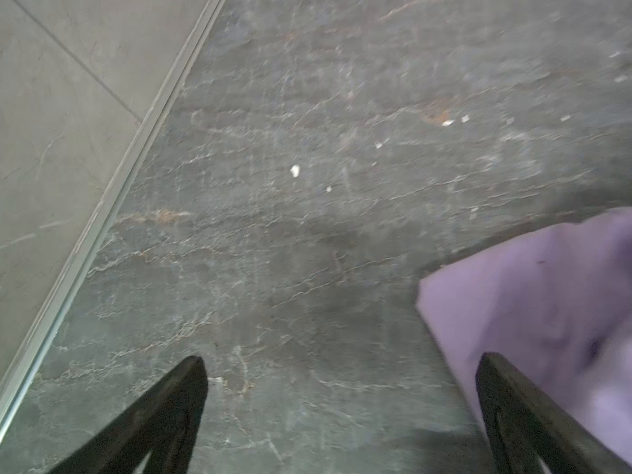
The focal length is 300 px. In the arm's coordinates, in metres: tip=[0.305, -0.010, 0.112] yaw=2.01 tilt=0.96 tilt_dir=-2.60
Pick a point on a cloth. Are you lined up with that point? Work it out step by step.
Cloth: pixel (622, 304)
Going straight down, the gripper lands at: (363, 378)
Gap right in the image ≈ 0.127 m
Gap up in the image ≈ 0.026 m
Image right, in the arm's axes = (cos(yaw), sin(yaw)) = (cos(2.01), sin(2.01)) = (-0.425, 0.905)
Image up, in the arm's axes = (-sin(yaw), cos(yaw)) = (-0.905, -0.425)
Move = gap right × image right + gap up × image up = 0.127 × (-0.425, 0.905) + 0.026 × (-0.905, -0.425) = (-0.078, 0.104) m
Goal = tip + move = (0.305, -0.010) + (-0.078, 0.104) = (0.227, 0.094) m
Length of the move = √((-0.078)² + 0.104²) = 0.130 m
Lined up (within 0.02 m)? 0.130 ≥ 0.02, so no
